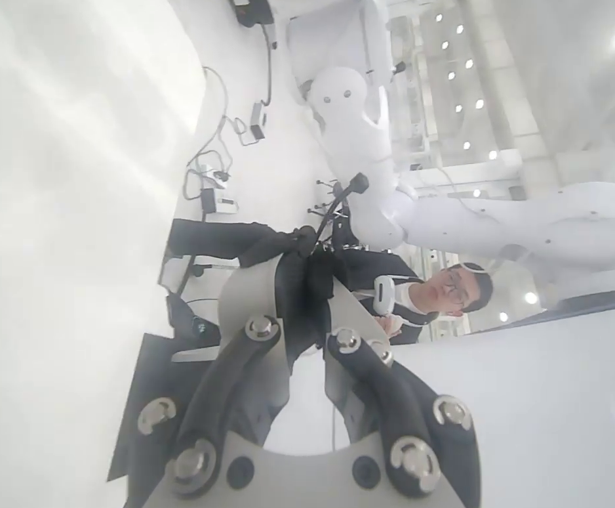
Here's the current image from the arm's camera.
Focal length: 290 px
The spot at pixel column 401, row 314 lies at roughly 1.21 m from the camera.
The spot at pixel column 283, row 167 lies at roughly 2.98 m from the camera.
The spot at pixel column 561, row 26 lies at roughly 3.71 m from the camera.
The spot at pixel column 437, row 115 lies at roughly 4.52 m from the camera.
The spot at pixel column 526, row 390 lies at roughly 0.28 m from the camera.
The spot at pixel column 311, row 372 lies at roughly 0.37 m from the camera.
The distance between the lens and the spot at pixel column 438, row 300 is 1.12 m.
